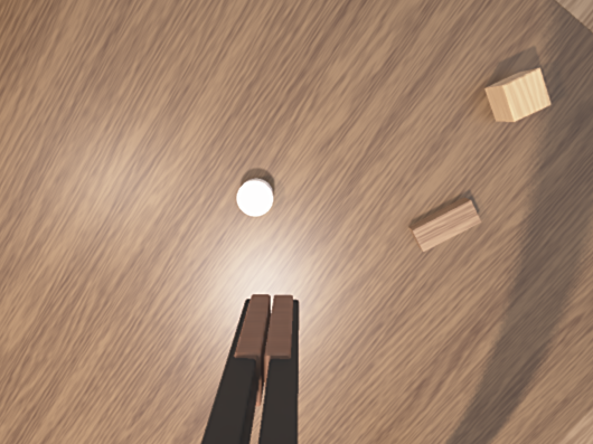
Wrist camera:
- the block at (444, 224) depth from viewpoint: 42.8 centimeters
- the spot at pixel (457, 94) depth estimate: 40.8 centimeters
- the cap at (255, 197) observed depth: 41.5 centimeters
